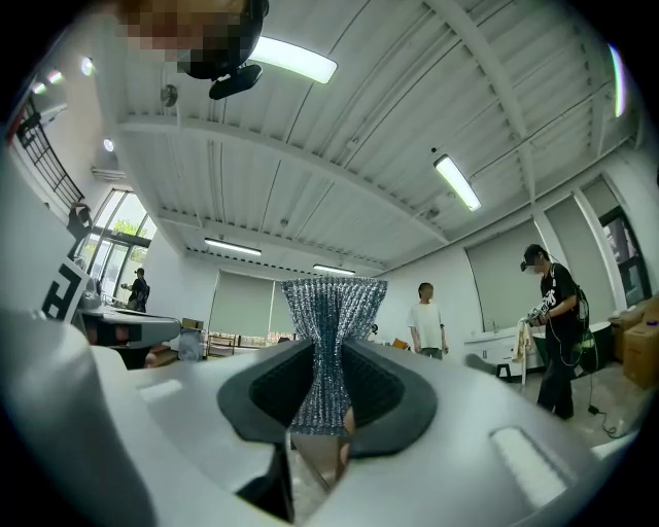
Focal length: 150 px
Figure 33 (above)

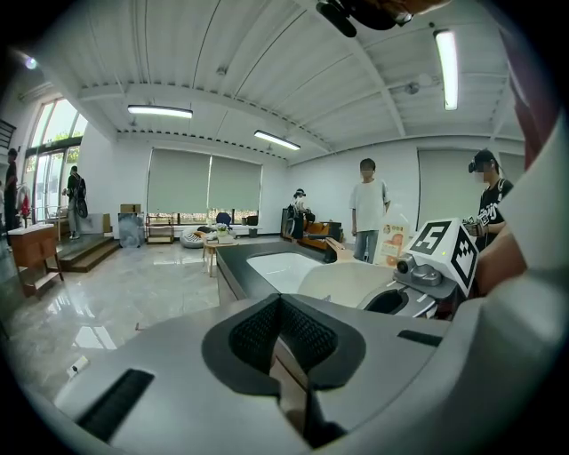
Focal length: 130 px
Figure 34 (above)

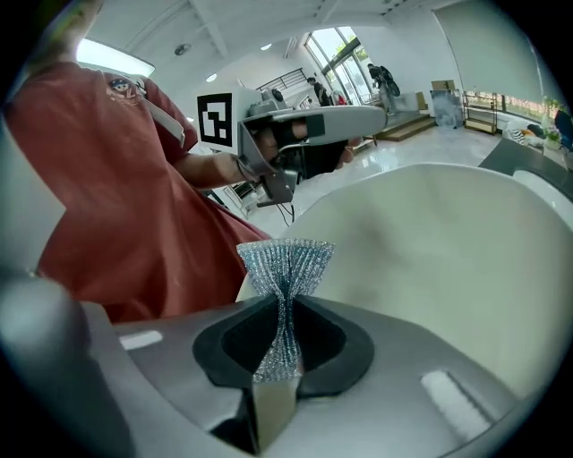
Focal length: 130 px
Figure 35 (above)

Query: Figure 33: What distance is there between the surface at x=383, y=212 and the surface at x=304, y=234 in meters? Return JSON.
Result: {"result_m": 1.53}
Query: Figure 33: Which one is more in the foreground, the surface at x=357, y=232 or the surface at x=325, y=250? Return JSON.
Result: {"result": "surface at x=357, y=232"}
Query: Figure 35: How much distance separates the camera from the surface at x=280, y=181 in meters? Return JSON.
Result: {"result_m": 0.17}
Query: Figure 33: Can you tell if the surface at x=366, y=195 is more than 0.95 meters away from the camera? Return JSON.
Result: {"result": true}
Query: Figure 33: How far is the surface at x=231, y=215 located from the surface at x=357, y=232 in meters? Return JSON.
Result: {"result_m": 2.33}
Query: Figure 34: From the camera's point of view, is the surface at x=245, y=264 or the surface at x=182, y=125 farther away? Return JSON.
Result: {"result": "surface at x=182, y=125"}
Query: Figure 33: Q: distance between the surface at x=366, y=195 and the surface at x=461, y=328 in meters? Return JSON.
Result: {"result_m": 3.08}
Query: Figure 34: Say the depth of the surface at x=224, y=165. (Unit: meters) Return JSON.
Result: {"result_m": 3.74}
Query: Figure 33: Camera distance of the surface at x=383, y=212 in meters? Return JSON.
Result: {"result_m": 2.39}
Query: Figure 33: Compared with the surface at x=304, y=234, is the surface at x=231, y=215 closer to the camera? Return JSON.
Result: {"result": true}
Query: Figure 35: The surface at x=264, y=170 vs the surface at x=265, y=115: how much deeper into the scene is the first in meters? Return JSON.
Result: {"result_m": 0.04}
